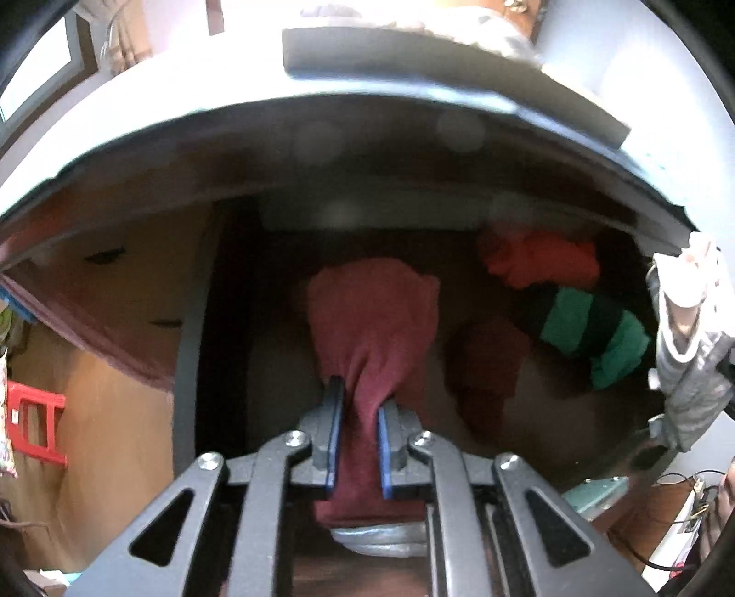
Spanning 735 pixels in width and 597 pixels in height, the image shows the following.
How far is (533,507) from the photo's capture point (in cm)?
4.8

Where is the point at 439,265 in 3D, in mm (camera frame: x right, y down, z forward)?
(67, -42, 232)

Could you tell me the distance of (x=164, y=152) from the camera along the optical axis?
8.9 centimetres

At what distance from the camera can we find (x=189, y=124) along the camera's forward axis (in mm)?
80

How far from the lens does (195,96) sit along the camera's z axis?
77 mm

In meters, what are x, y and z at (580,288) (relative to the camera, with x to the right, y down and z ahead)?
(0.220, -0.026, 0.219)

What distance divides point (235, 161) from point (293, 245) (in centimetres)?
12.0

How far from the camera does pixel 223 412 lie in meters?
0.137

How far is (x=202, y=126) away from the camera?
8.4 cm

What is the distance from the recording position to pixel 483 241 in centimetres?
22.4

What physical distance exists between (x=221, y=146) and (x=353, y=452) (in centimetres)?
13.7

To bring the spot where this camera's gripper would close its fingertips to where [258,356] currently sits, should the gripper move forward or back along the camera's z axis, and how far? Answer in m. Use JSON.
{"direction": "forward", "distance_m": 0.052}

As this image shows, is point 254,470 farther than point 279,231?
No

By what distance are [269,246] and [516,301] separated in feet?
0.709

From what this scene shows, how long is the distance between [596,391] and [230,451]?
302 mm

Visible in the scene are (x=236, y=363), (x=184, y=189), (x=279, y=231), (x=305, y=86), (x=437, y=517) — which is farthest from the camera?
(x=279, y=231)

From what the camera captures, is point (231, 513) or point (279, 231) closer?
point (231, 513)

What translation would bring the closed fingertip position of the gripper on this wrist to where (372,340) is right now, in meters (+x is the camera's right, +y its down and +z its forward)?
(0.006, -0.024, -0.011)

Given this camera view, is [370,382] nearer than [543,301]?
Yes

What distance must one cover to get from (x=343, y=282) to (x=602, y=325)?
237 mm

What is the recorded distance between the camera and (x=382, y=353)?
0.375 feet

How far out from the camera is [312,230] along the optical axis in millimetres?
232

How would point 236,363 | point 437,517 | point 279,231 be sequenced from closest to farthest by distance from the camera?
point 437,517 → point 236,363 → point 279,231

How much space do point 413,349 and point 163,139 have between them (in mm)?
142

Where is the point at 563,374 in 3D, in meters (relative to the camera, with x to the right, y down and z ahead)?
(0.179, 0.052, 0.199)

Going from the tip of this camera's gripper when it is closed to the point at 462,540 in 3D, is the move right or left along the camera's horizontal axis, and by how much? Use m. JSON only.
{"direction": "right", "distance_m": 0.020}

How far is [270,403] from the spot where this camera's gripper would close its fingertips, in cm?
7.3
